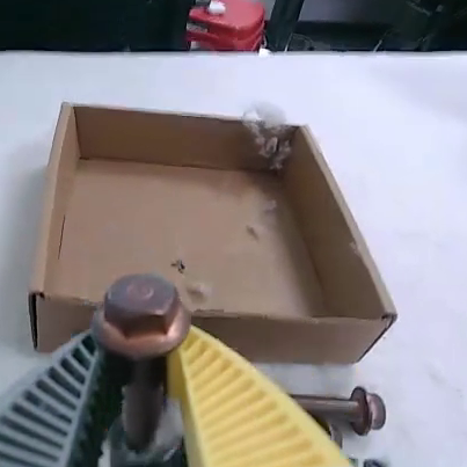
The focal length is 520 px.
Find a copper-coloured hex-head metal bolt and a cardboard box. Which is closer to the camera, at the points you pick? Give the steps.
Copper-coloured hex-head metal bolt: at (141, 322), depth ≈ 10.7 cm
Cardboard box: at (148, 189), depth ≈ 34.4 cm
Comparison: 10.7 < 34.4
Closer to the camera: copper-coloured hex-head metal bolt
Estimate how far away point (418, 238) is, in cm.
36.9
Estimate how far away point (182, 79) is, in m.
0.49
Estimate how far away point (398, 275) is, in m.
0.34
